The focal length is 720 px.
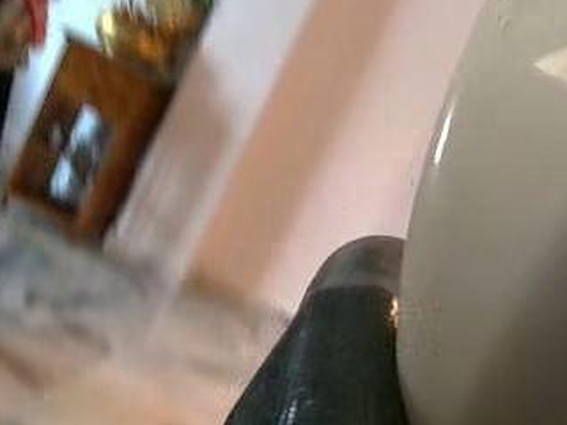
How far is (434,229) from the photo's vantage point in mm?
58

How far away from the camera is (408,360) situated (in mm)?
60

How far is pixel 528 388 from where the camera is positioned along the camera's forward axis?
2.11 inches

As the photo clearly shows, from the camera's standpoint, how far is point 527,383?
5.3 centimetres

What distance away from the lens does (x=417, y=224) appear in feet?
0.198

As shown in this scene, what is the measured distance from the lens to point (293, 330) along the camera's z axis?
0.241 feet

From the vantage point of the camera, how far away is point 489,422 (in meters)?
0.055

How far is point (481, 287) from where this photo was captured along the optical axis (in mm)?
54

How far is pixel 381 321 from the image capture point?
0.219 feet
